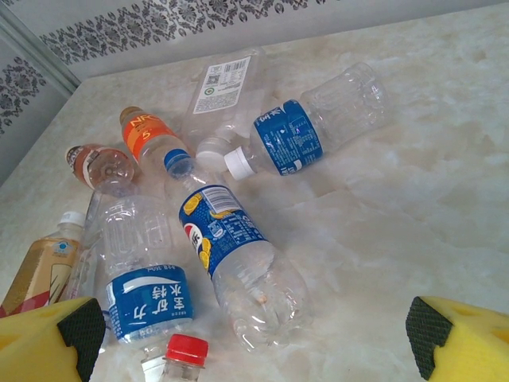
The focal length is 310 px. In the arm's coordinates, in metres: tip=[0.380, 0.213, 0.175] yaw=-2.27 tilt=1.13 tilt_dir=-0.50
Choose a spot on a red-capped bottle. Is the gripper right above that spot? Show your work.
Red-capped bottle: pixel (187, 348)
Spot straight below the gripper: (348, 375)
Offset right in the image ~ -0.103 m
Offset up in the image ~ 0.018 m
Image right, in the arm's axes = (cos(yaw), sin(yaw)) = (cos(-2.27), sin(-2.27)) = (-0.644, -0.765)
Image up, in the arm's axes = (-sin(yaw), cos(yaw)) = (0.765, -0.644)
Move = offset right * image right + offset up * image up = -0.103 * (-0.644, -0.765) + 0.018 * (0.765, -0.644) = (0.080, 0.067) m
Goal = tip + move = (0.380, 0.213) + (0.080, 0.067) = (0.460, 0.280) m
Distance to move = sqrt(0.080**2 + 0.067**2) = 0.104 m
Lined up (within 0.02 m)? 0.104 >= 0.02, so no
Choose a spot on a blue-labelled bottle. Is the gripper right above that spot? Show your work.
Blue-labelled bottle: pixel (231, 247)
Spot straight below the gripper: (348, 375)
Offset right in the image ~ -0.062 m
Offset up in the image ~ 0.081 m
Image right, in the arm's axes = (cos(yaw), sin(yaw)) = (cos(-2.27), sin(-2.27)) = (-0.644, -0.765)
Image up, in the arm's axes = (-sin(yaw), cos(yaw)) = (0.765, -0.644)
Move = offset right * image right + offset up * image up = -0.062 * (-0.644, -0.765) + 0.081 * (0.765, -0.644) = (0.102, -0.005) m
Goal = tip + move = (0.380, 0.213) + (0.102, -0.005) = (0.482, 0.208) m
Distance to move = sqrt(0.102**2 + (-0.005)**2) = 0.102 m
Lined up (within 0.02 m)? 0.102 >= 0.02, so no
